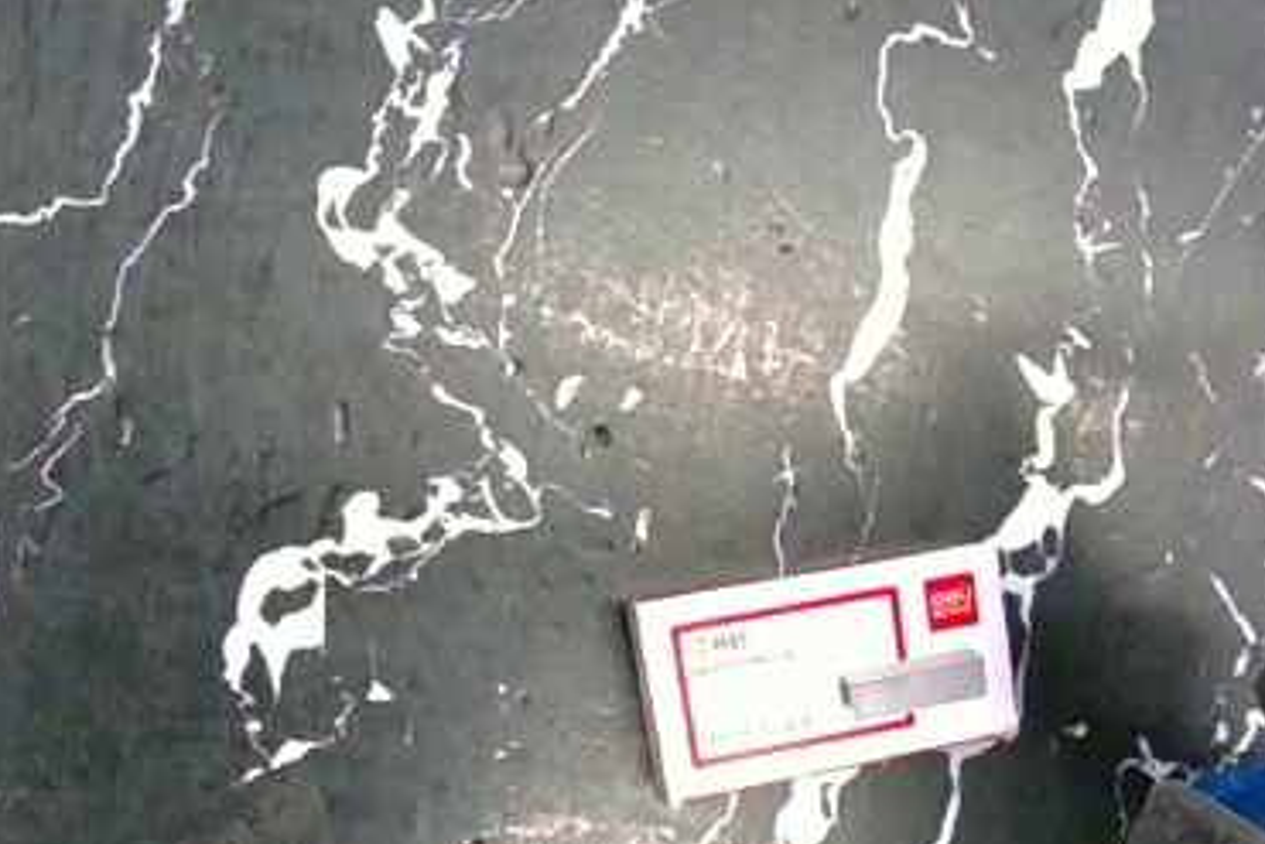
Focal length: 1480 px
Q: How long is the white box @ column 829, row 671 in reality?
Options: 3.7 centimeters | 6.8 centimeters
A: 6.8 centimeters
